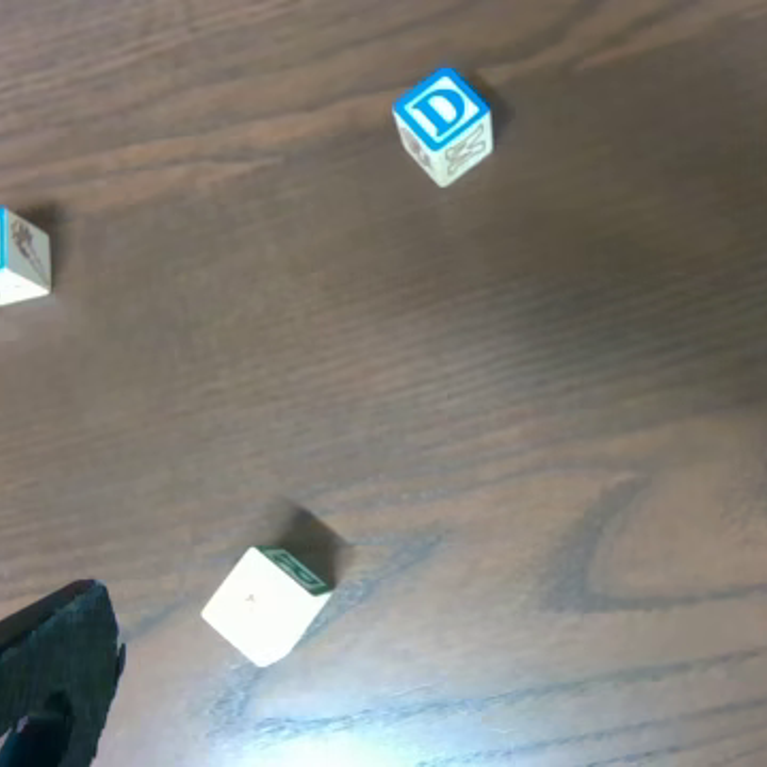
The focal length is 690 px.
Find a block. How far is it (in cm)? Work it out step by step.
Position in the image: (439, 113)
Opposite edges: (416, 88), (475, 163)
Span in the image = sqrt((475 - 416)**2 + (163 - 88)**2) = 95 px
Actual span ~ 3.9 cm
Distance = focal length * actual span / span in the image = 690 * 3.9 / 95 = 28.3 cm
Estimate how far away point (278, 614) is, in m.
0.242
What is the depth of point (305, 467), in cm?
28.3
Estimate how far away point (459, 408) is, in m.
0.281
